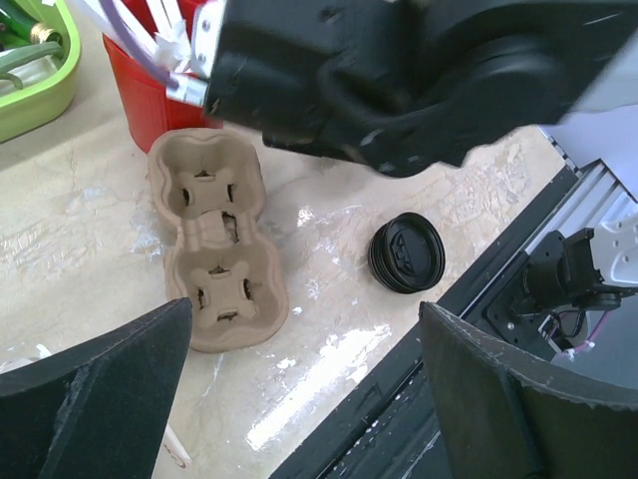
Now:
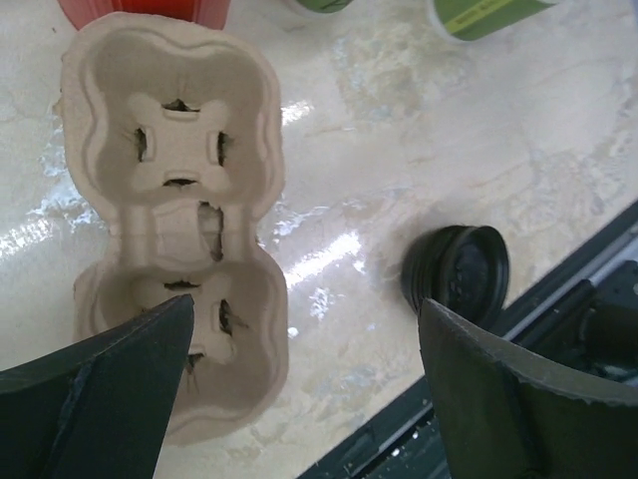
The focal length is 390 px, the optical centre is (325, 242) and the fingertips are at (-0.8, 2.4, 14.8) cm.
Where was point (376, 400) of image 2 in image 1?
[371, 356]
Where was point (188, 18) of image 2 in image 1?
[204, 126]
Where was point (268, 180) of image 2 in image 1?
[257, 195]
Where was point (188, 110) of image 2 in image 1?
[209, 175]
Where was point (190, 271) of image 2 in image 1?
[222, 249]
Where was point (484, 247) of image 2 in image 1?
[419, 230]
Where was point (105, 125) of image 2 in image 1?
[170, 181]
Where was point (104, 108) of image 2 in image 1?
[168, 173]
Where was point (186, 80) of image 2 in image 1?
[207, 158]
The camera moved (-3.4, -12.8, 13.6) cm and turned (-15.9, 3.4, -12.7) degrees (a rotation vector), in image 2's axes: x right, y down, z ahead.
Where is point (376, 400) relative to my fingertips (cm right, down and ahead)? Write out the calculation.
Same point in image 1: (371, 356)
Lens distortion: small
Without the rotation = (371, 356) rotated by (15.9, -3.4, 12.7) degrees = (333, 250)
Parallax in y = 250 - 400 = -150 px
Pixels from centre = 250 - 242 = 8 px
Depth = (focal length * move down - pixels from centre * move ahead) / parallax = (390 * (-12.8) - 8 * 13.6) / (-150) = (-4992 - 108.8) / (-150) = -5100.8 / (-150) = 34.0 cm
Right of the camera = (x - centre x) * depth / focal length = (376 - 325) * 34.0 / 390 = 4.4 cm
Down from the camera = (y - centre y) * depth / focal length = (400 - 242) * 34.0 / 390 = 13.8 cm
Offset = (right, down, depth) - fingertips = (4.4, 13.8, 34.0) - (-0.8, 2.4, 14.8) = (5.2, 11.4, 19.2) cm
Between the fingers? no
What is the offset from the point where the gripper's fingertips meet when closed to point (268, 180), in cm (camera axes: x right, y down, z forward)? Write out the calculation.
Same point in image 1: (257, 195)
Lens distortion: small
Without the rotation = (257, 195) rotated by (15.9, -3.4, 12.7) degrees = (252, 59)
Parallax in y = 59 - 180 = -121 px
Pixels from centre = 59 - 242 = -183 px
Depth = (focal length * move down - pixels from centre * move ahead) / parallax = (390 * (-12.8) - (-183) * 13.6) / (-121) = (-4992 - (-2488.8)) / (-121) = -2503.2 / (-121) = 20.7 cm
Right of the camera = (x - centre x) * depth / focal length = (268 - 325) * 20.7 / 390 = -3.0 cm
Down from the camera = (y - centre y) * depth / focal length = (180 - 242) * 20.7 / 390 = -3.3 cm
Offset = (right, down, depth) - fingertips = (-3.0, -3.3, 20.7) - (-0.8, 2.4, 14.8) = (-2.2, -5.7, 5.9) cm
Between the fingers? no
